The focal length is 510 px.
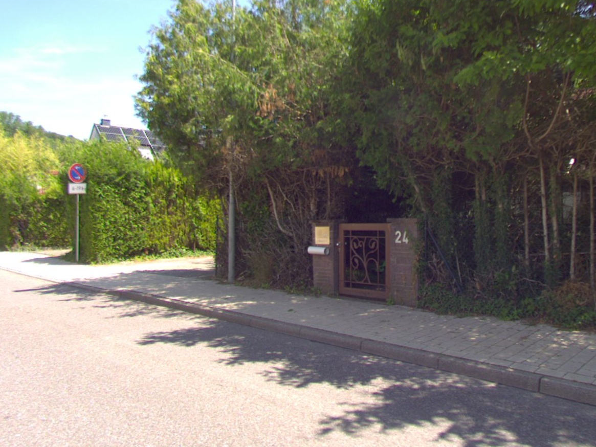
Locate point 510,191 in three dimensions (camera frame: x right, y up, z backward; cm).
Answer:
(286, 42, -656)

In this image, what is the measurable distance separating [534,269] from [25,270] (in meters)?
14.0

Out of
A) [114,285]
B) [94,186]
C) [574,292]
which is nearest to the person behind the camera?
[574,292]

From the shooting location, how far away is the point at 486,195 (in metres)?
7.81

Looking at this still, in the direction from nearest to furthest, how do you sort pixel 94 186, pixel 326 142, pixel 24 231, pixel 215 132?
1. pixel 326 142
2. pixel 215 132
3. pixel 94 186
4. pixel 24 231

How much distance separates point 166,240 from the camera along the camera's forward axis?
17301 millimetres

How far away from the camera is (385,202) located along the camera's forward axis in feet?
42.3

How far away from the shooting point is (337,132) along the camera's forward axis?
26.8 feet

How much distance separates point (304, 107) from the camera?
26.5 feet

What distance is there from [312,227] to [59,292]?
5.54 metres

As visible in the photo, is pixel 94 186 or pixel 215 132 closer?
pixel 215 132

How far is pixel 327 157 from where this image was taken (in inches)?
341

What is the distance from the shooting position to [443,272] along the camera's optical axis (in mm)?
7175

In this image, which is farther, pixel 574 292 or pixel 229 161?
pixel 229 161

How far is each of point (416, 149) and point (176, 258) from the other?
40.2ft

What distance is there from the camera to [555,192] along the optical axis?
606 centimetres

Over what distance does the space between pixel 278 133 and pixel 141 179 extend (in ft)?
29.9

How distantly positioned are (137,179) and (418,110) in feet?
40.3

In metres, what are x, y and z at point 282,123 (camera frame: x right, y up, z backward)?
(-0.24, 1.64, -8.57)

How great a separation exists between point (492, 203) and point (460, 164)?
0.69 meters

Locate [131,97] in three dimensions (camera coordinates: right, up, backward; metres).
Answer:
(-3.65, 2.73, -11.81)

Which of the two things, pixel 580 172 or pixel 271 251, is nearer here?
pixel 580 172

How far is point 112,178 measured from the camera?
16325 millimetres
